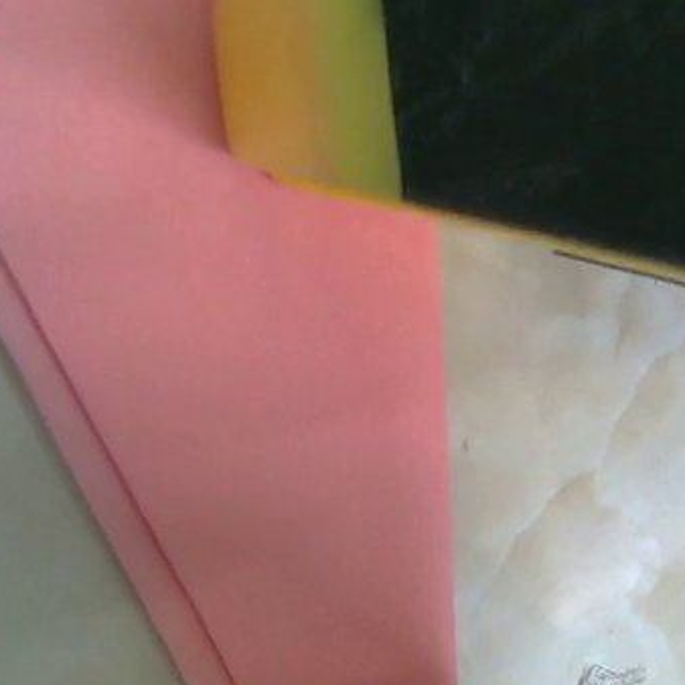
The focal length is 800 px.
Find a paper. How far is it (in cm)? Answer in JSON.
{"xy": [223, 335], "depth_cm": 7.8}
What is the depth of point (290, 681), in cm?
8.4
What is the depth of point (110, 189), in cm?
7.1
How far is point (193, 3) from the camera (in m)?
0.074
